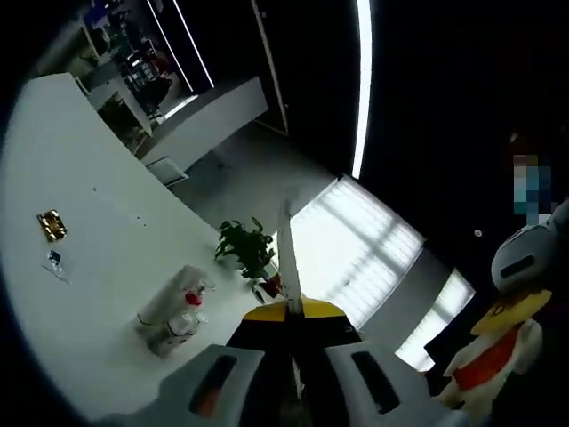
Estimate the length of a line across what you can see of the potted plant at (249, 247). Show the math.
Actual size: about 36.3 cm
Opposite edges: (220, 228), (270, 261)
Size in the image = sqrt((270 - 220)^2 + (261 - 228)^2) = 60 px
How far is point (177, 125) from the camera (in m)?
2.161
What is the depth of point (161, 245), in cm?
53.0
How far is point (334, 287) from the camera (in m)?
2.282
